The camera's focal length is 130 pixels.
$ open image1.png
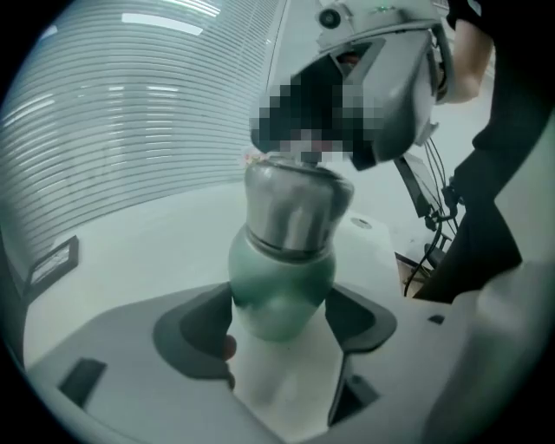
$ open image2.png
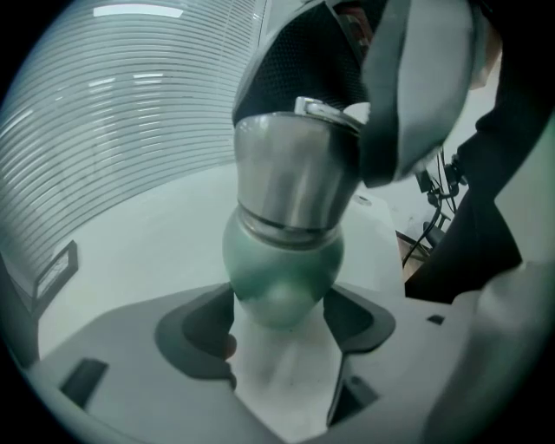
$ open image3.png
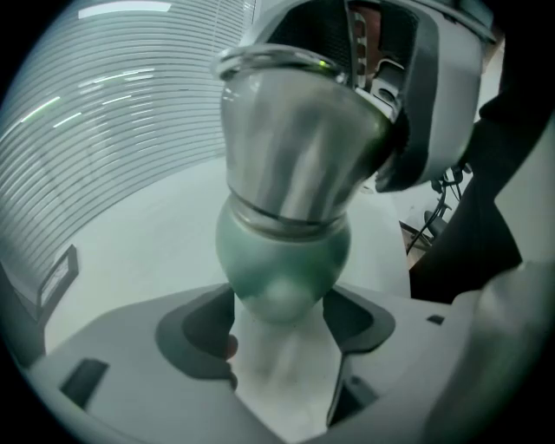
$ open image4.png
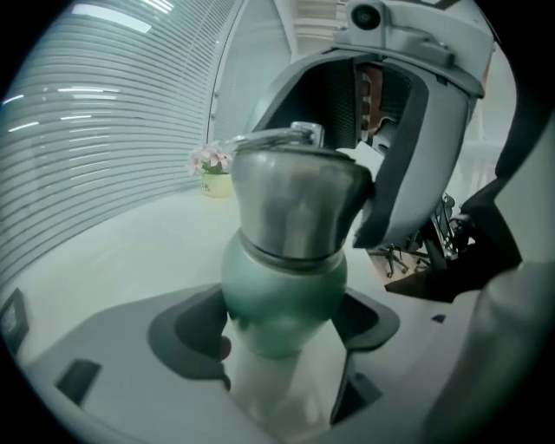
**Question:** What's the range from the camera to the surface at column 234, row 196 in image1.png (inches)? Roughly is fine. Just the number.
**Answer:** 16

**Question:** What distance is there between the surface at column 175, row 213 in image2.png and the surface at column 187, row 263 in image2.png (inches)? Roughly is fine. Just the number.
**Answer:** 5

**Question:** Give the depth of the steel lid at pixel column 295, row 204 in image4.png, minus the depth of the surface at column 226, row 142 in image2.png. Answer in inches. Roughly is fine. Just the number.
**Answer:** -17

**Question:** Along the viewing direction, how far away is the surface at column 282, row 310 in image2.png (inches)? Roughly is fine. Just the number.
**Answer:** 3

